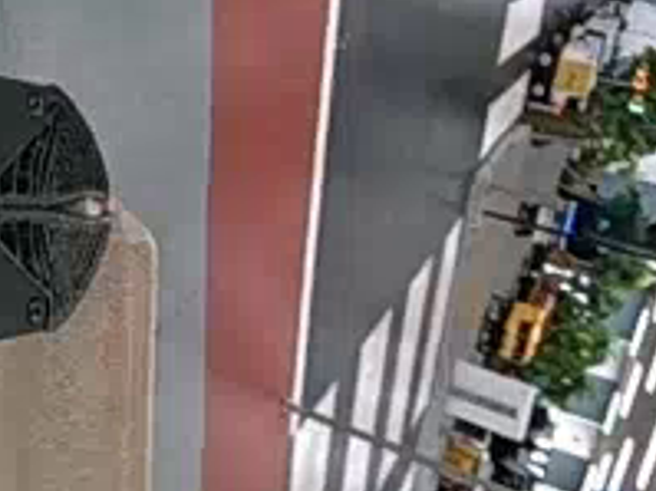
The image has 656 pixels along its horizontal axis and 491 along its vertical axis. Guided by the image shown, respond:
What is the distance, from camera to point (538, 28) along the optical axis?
311.57 inches

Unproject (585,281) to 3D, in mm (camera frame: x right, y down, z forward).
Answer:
(4514, 627, 12438)

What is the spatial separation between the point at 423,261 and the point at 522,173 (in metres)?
3.59

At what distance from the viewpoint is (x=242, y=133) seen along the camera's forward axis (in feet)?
8.25

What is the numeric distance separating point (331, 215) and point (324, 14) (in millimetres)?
1081

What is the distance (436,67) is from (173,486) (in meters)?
3.02

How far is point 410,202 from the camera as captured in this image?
4.91m

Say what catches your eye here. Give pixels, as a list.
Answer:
- towel (84, 459)

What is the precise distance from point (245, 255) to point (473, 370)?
17.733 feet

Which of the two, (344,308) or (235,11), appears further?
(344,308)

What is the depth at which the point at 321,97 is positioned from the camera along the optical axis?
3059 millimetres

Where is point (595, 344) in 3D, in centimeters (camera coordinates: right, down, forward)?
(397.5, 146.3, 1058.3)

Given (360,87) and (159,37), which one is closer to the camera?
(159,37)

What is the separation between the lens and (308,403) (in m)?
4.06

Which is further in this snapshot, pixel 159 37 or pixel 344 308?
pixel 344 308

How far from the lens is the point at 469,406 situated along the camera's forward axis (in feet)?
25.25

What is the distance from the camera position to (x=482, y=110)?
637.3 cm

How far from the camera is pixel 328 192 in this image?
3.44 metres
